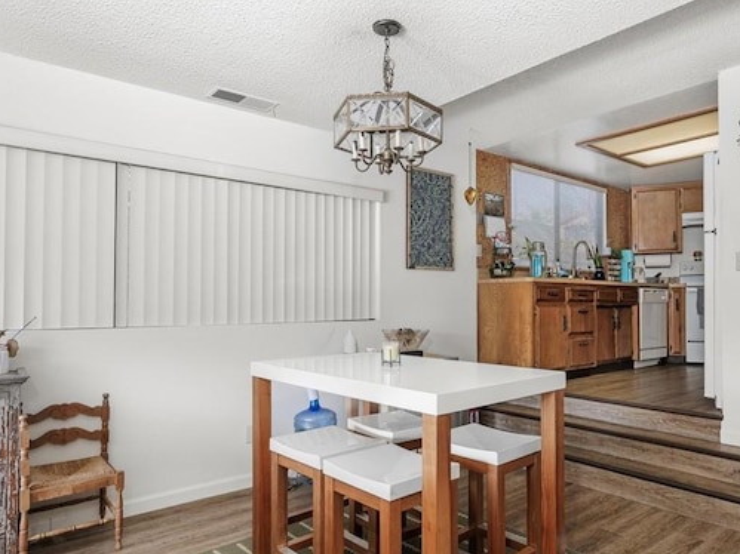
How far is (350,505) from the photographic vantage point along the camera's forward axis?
2794mm

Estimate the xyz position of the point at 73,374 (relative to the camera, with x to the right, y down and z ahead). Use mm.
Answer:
(-1572, 520, 3095)

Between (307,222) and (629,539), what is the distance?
2760 mm

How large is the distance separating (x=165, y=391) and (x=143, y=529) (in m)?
0.75

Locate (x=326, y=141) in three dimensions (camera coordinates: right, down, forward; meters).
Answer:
(-0.30, -0.97, 4.08)

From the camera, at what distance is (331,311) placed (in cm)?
408

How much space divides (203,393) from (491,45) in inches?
101

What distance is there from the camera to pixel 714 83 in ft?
10.9

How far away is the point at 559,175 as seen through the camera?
236 inches

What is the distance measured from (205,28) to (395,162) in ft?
3.72

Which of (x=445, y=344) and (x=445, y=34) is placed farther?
(x=445, y=344)

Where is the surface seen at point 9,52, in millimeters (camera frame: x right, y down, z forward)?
(-1791, -1120, 2967)

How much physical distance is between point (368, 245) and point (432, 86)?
1382mm

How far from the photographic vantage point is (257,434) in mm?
2583

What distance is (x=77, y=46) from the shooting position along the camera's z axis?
113 inches

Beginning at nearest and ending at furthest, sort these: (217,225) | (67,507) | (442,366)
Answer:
(442,366) < (67,507) < (217,225)

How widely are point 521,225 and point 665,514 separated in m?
3.24

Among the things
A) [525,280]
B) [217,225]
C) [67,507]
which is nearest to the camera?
[67,507]

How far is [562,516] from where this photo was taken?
6.85 feet

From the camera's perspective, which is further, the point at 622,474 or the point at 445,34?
the point at 622,474

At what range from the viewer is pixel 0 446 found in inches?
101

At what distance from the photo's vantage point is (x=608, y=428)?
3.67 m

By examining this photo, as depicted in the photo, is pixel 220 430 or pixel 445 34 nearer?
pixel 445 34
